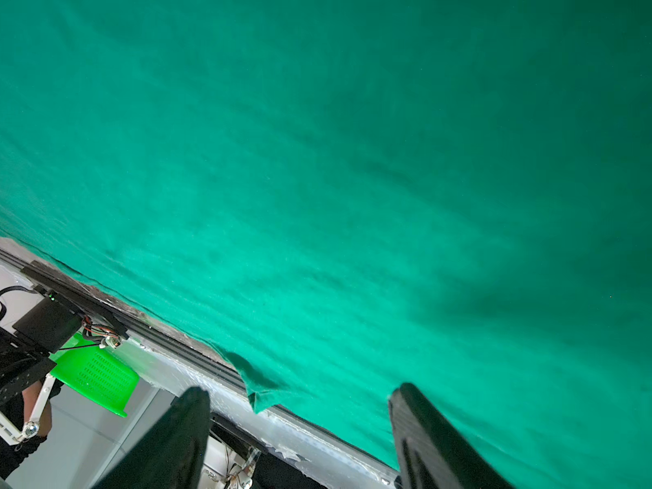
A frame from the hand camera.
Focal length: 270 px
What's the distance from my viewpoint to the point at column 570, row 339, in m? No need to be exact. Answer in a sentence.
The point at column 570, row 339 is at a depth of 0.09 meters.

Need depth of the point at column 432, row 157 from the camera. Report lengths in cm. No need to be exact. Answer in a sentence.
The depth of the point at column 432, row 157 is 6 centimeters.

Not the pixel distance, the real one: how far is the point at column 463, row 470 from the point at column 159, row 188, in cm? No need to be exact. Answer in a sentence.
Taking depth into account, the point at column 463, row 470 and the point at column 159, row 188 are 12 centimeters apart.

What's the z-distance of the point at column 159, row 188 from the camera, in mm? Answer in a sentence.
The point at column 159, row 188 sits 98 millimeters from the camera.

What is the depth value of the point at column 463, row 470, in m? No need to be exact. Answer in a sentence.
The point at column 463, row 470 sits 0.06 meters from the camera.

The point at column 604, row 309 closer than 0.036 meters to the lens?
No.

